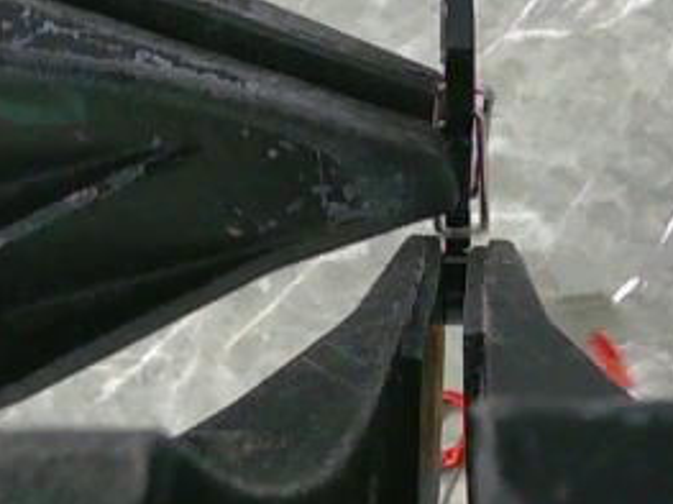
The distance from the camera to the point at x=546, y=121 is 33.7 cm.
The distance between the lens and the point at x=397, y=190 is 14.0 cm.
The camera is separated from the point at x=131, y=218 by 14.3 cm.
The depth of the point at x=433, y=336 is 10.3 cm.
The depth of the point at x=162, y=3 is 13.1 cm.
The straight-line distance between the point at x=546, y=121 and the point at x=131, y=218 is 22.2 cm.
In this image, the depth of the point at x=190, y=152 is roughly 13.5 cm.
The segment joining the point at x=313, y=75 and the point at x=397, y=190 has a length of 2.0 cm.
